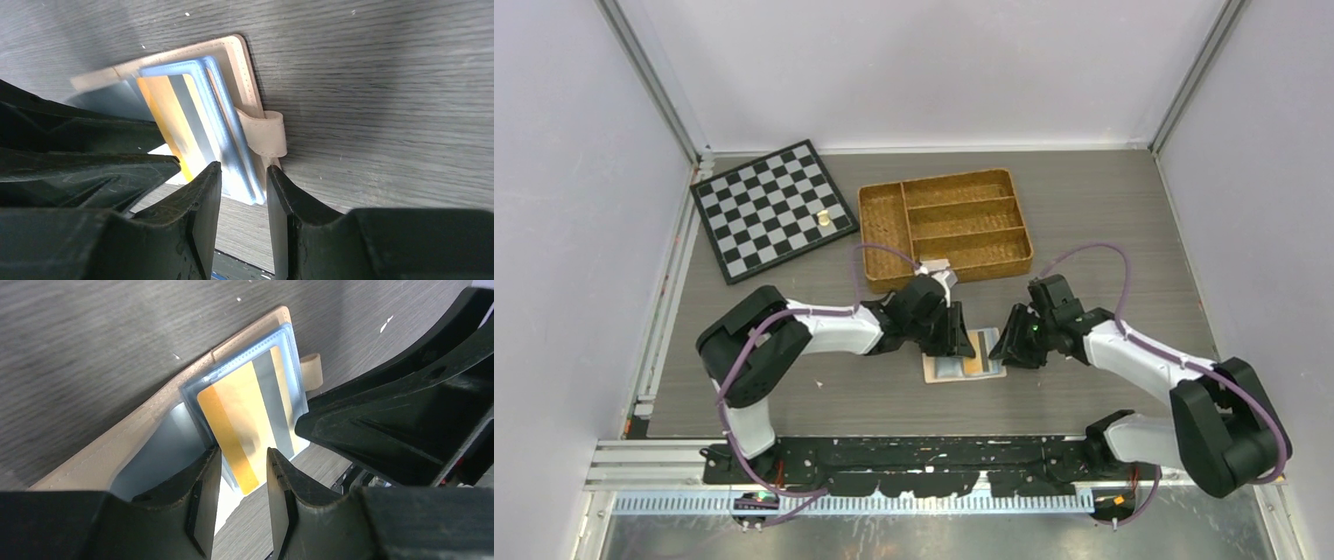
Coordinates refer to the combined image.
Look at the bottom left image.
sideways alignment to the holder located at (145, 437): 5 cm to the left
